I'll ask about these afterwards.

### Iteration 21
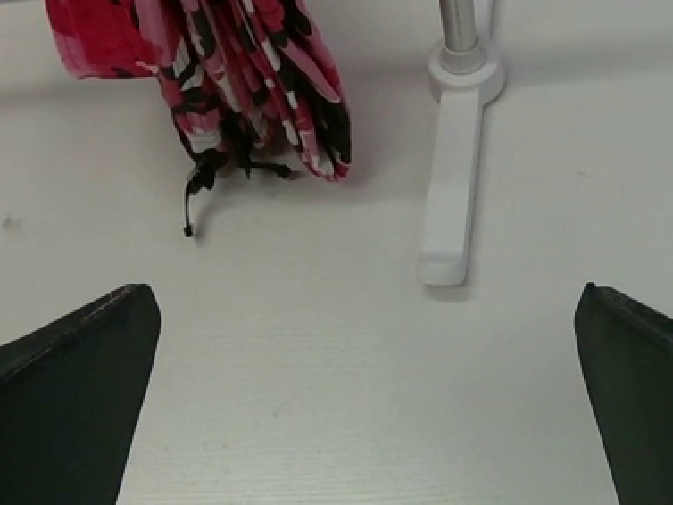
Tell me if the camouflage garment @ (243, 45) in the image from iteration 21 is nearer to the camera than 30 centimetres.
no

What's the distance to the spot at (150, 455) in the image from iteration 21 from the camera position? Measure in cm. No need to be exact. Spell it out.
forty-five centimetres


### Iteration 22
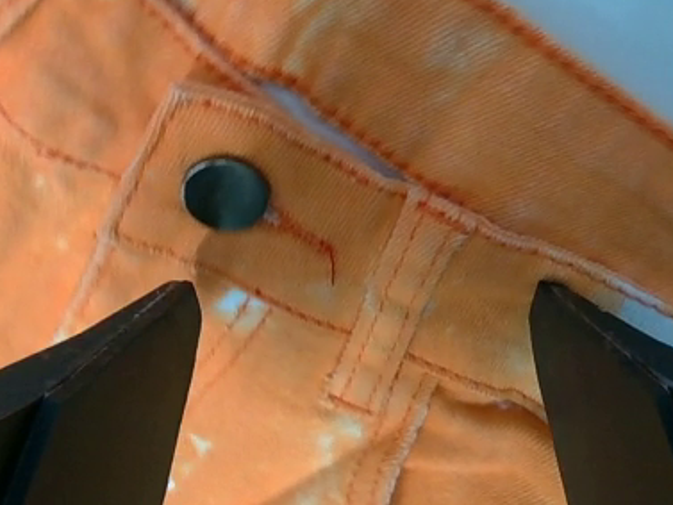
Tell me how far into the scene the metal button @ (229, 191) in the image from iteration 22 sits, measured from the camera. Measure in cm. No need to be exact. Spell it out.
fourteen centimetres


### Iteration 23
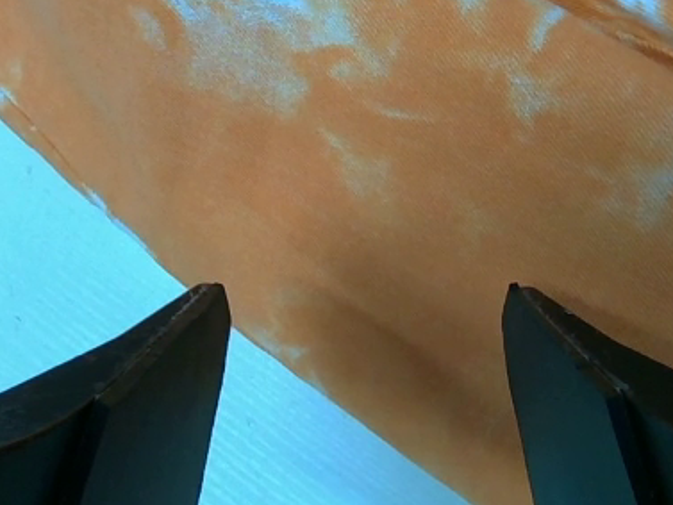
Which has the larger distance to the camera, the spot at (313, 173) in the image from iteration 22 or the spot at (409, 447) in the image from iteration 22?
the spot at (409, 447) in the image from iteration 22


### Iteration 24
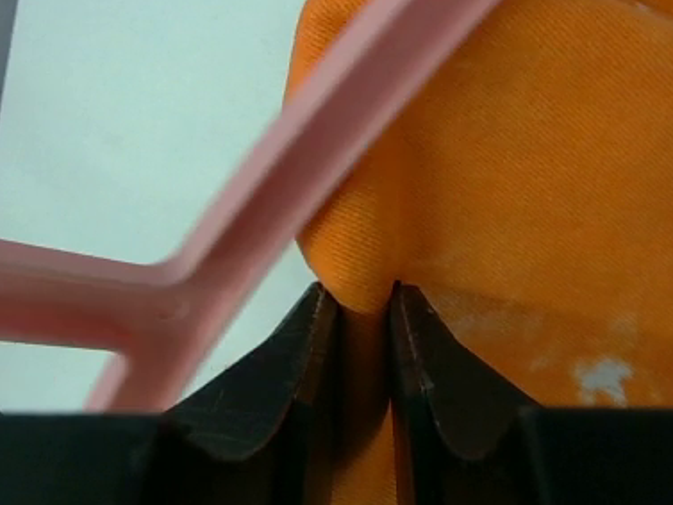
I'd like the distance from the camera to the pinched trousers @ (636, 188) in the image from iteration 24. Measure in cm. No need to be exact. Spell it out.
fourteen centimetres

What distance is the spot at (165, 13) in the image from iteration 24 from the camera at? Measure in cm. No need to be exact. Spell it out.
thirty-nine centimetres

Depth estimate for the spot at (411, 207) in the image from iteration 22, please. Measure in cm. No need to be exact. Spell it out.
fourteen centimetres

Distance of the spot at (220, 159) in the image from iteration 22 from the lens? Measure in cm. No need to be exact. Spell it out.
fourteen centimetres

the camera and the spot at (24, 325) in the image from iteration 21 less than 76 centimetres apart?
yes

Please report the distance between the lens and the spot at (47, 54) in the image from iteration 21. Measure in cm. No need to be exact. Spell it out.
sixty-four centimetres

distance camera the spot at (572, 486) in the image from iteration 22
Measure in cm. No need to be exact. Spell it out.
twelve centimetres

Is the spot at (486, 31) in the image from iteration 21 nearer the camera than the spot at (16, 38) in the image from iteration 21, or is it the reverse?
the spot at (486, 31) in the image from iteration 21

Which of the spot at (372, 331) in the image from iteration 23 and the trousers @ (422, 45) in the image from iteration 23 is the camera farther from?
the spot at (372, 331) in the image from iteration 23

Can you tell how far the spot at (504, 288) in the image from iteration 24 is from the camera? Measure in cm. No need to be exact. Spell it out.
fourteen centimetres

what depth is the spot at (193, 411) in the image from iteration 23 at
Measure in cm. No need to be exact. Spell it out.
thirteen centimetres

